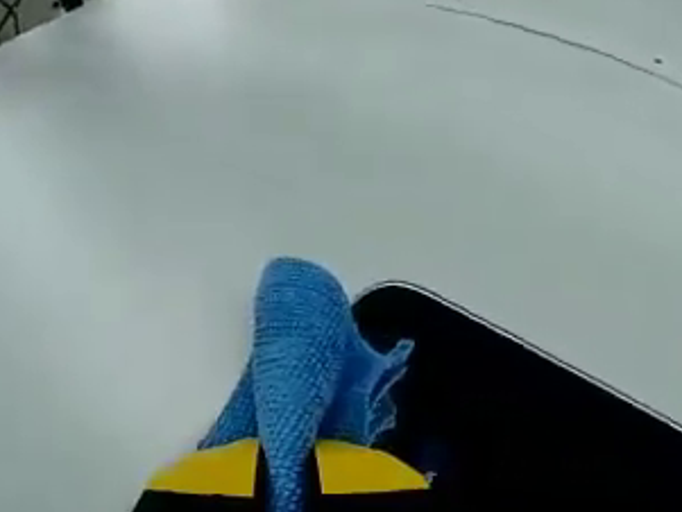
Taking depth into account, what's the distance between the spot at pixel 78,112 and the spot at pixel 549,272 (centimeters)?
30.9

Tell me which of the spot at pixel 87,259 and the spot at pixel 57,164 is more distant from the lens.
spot at pixel 57,164

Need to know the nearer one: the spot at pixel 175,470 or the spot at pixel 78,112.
spot at pixel 175,470

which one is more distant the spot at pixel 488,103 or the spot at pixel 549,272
spot at pixel 488,103

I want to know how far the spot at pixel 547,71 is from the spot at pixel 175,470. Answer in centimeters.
34.1

